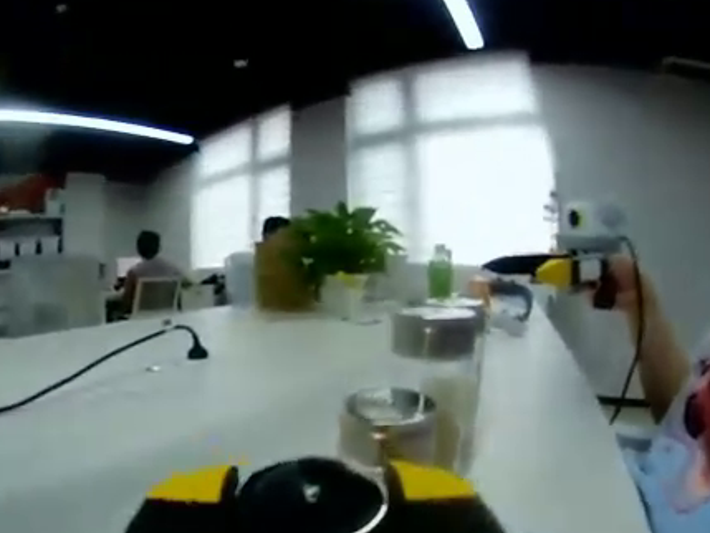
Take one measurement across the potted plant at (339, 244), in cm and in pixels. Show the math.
True span ≈ 32.8 cm
Endpoints: (309, 285), (368, 207)
Apparent span = √((368 - 309)² + (285 - 207)²) = 98 px
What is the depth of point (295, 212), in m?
3.286
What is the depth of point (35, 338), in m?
0.711
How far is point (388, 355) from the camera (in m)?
0.596
